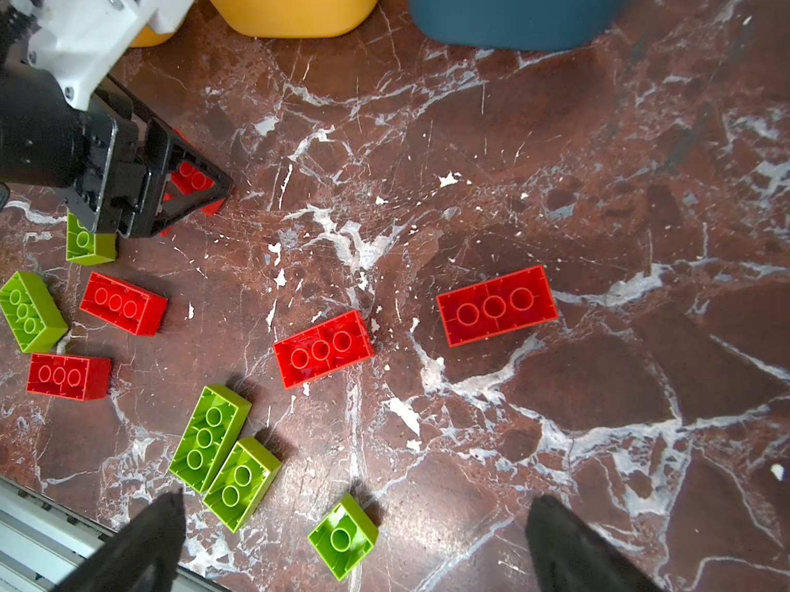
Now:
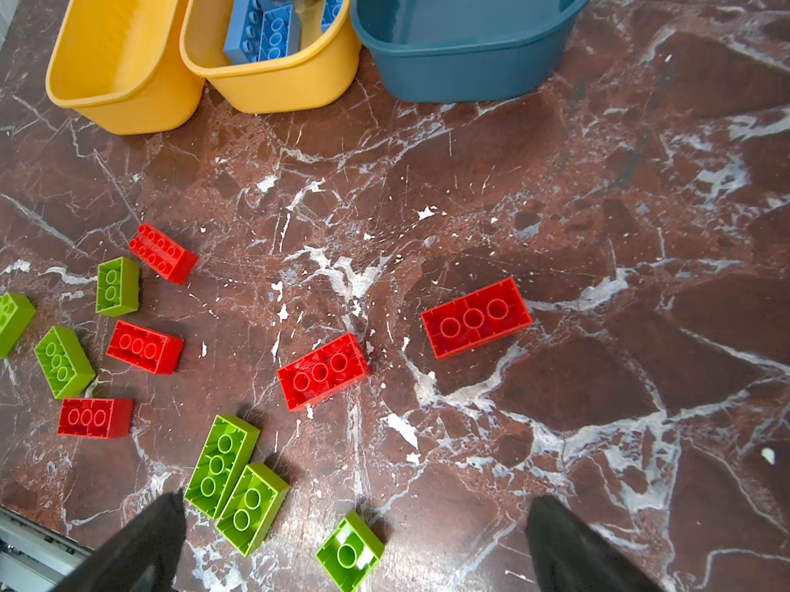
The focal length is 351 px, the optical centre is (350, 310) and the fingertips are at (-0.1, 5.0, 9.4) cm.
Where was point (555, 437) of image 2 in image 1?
[564, 436]
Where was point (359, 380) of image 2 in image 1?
[362, 361]
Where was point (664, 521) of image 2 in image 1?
[662, 526]
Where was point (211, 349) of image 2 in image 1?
[199, 312]
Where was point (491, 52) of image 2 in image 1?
out of view
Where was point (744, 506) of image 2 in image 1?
[744, 518]
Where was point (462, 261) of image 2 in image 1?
[484, 239]
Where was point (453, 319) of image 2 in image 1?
[471, 305]
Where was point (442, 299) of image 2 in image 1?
[459, 280]
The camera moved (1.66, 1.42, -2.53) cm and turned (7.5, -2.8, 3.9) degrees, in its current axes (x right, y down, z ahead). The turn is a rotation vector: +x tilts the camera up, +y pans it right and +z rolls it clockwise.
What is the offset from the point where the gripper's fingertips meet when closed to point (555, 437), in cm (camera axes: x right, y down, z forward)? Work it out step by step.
Same point in image 1: (564, 436)
Lens distortion: small
With the camera's turn undone = (564, 436) rotated by (-7.5, 2.8, -3.9) degrees = (612, 479)
Disparity in x = 612 - 555 = 57 px
Pixels from centre = 612 - 350 = 262 px
Depth = (focal length · move right - pixels from centre · move ahead) / disparity = (351 · 1.66 - 262 · (-2.53)) / 57 = (582.66 - (-662.86)) / 57 = 1245.52 / 57 = 21.9 cm
Right of the camera ≈ 12.9 cm
Down from the camera ≈ 7.4 cm
Offset = (right, down, depth) - fingertips = (12.9, 7.4, 21.9) - (-0.1, 5.0, 9.4) = (13.0, 2.4, 12.5) cm
Between the fingers? no
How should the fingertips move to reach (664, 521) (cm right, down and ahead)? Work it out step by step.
Same point in image 1: (662, 526)
Lens distortion: small
With the camera's turn undone = (662, 526) rotated by (-7.5, 2.8, -3.9) degrees = (745, 582)
Disparity in x = 745 - 664 = 81 px
Pixels from centre = 745 - 350 = 395 px
Depth = (focal length · move right - pixels from centre · move ahead) / disparity = (351 · 1.66 - 395 · (-2.53)) / 81 = (582.66 - (-999.35)) / 81 = 1582.01 / 81 = 19.5 cm
Right of the camera ≈ 17.5 cm
Down from the camera ≈ 11.0 cm
Offset = (right, down, depth) - fingertips = (17.5, 11.0, 19.5) - (-0.1, 5.0, 9.4) = (17.6, 6.0, 10.1) cm
Between the fingers? no
